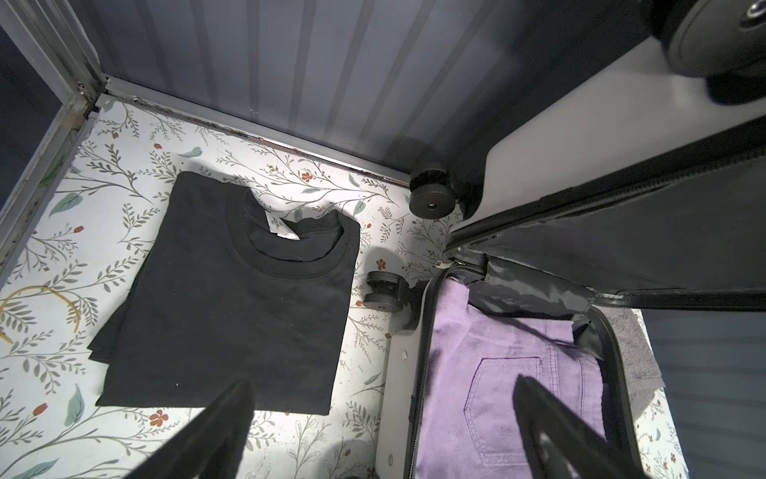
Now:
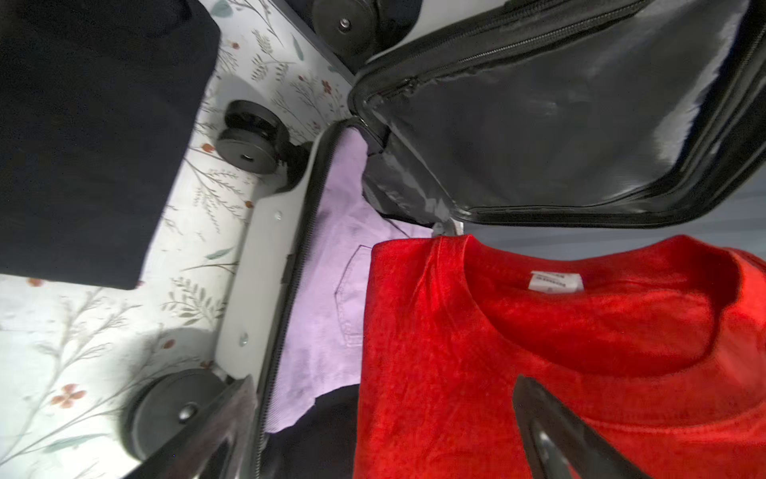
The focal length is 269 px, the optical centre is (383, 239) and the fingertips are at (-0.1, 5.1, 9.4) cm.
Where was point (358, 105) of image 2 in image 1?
[452, 252]
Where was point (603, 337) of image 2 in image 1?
out of view
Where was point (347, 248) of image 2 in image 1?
[469, 364]
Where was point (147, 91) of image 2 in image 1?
[326, 287]
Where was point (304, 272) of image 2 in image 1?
[426, 406]
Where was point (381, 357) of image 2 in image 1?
out of view
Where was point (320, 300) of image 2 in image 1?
[450, 418]
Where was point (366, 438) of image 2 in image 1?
out of view
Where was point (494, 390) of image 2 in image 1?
out of view
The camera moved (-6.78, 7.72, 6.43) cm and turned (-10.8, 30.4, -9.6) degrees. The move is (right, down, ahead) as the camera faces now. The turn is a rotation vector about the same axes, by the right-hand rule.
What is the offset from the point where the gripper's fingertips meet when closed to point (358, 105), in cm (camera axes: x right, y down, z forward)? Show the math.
Same point in image 1: (452, 252)
Lens distortion: small, but non-square pixels can throw off triangulation
Estimated depth ≈ 27.1 cm
Right of the camera ≈ -2.5 cm
Down from the camera ≈ -12.6 cm
From the fingertips = (right, down, depth) − fingertips = (-2.5, -12.6, 27.1) − (-0.1, 5.1, 9.4) = (-2.4, -17.7, 17.7) cm
Would closing now pinch that exact spot? no
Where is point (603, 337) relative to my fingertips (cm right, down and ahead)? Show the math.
Same point in image 1: out of view, so can't triangulate
Estimated depth ≈ 15.8 cm
Right of the camera ≈ 13.0 cm
Down from the camera ≈ 5.4 cm
From the fingertips = (right, down, depth) − fingertips = (13.0, 5.4, 15.8) − (-0.1, 5.1, 9.4) = (13.1, 0.3, 6.4) cm
Would closing now pinch that exact spot? no
